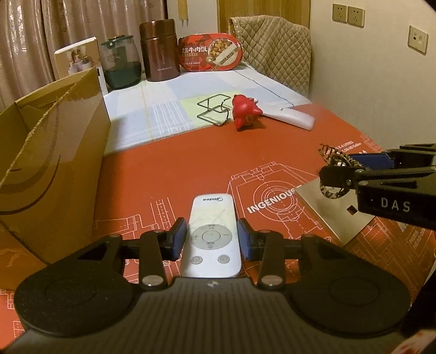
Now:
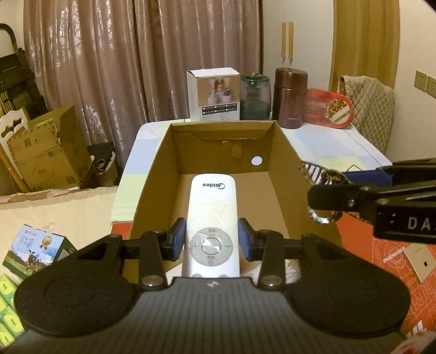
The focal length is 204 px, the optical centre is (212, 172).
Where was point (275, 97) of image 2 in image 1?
[143, 53]
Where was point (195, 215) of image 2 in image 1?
moved
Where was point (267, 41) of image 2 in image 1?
[170, 10]
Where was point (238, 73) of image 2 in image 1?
[94, 39]
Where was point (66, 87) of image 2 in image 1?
out of view
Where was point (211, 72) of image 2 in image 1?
[71, 46]
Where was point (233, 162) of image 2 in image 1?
hidden
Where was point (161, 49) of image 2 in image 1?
[67, 41]
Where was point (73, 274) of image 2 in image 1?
on the gripper
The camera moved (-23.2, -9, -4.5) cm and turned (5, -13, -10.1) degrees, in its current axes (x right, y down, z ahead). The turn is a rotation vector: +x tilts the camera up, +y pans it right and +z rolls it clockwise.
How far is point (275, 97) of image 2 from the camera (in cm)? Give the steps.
In image 1: (143, 53)
Lens distortion: too large to triangulate
Depth by eye: about 62.0 cm
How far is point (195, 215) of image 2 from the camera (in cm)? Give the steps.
In image 1: it moved, so can't triangulate
Depth by eye: about 15.6 cm
